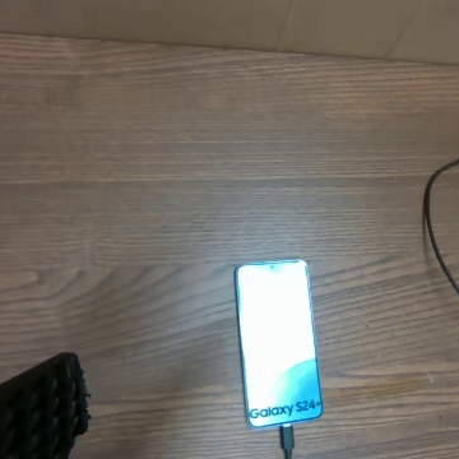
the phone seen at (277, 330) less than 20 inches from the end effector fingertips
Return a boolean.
True
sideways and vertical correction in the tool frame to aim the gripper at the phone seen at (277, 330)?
Left: 0.3 inches, down: 7.9 inches
